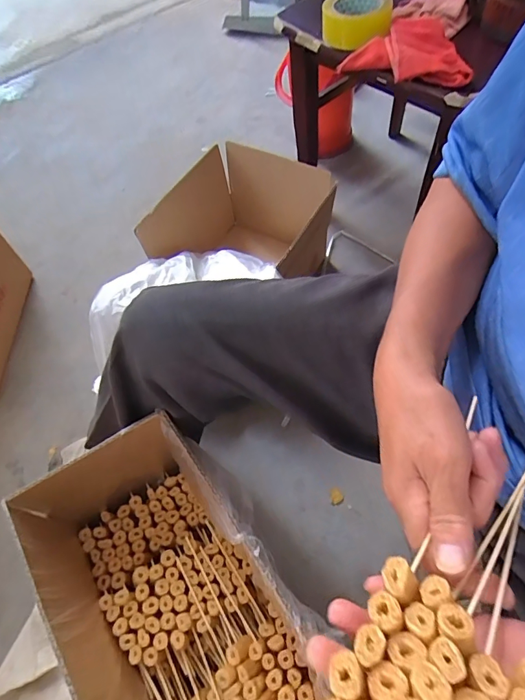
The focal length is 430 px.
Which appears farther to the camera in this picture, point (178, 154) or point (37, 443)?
point (178, 154)

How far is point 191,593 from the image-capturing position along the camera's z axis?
54.6cm

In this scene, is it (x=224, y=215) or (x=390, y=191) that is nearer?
(x=224, y=215)

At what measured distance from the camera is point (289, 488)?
0.77 meters

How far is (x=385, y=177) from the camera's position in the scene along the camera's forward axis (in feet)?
4.06

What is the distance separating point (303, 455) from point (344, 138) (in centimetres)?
104.9

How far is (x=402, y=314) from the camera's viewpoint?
1.062 ft

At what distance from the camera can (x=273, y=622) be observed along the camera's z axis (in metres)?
0.51

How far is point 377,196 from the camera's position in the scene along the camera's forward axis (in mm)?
1210

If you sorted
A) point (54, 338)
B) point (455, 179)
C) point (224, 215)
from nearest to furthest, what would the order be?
point (455, 179)
point (54, 338)
point (224, 215)

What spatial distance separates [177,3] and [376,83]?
2145 mm

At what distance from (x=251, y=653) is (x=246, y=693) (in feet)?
0.12

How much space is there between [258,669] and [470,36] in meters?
1.02

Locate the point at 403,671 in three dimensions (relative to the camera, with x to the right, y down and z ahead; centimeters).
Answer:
(6.9, 15.6, 21.2)

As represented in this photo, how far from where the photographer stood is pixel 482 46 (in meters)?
0.73

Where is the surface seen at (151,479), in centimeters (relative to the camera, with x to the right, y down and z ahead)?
(-16.2, 19.0, 64.5)

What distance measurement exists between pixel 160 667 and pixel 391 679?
0.44 meters

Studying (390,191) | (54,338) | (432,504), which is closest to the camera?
(432,504)

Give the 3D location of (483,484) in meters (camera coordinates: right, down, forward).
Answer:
(0.141, 0.086, 0.273)

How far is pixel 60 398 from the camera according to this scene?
0.93 meters

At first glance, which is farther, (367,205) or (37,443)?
(367,205)

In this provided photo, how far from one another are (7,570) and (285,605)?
54.7 cm

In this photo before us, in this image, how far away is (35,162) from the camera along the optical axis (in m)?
1.31
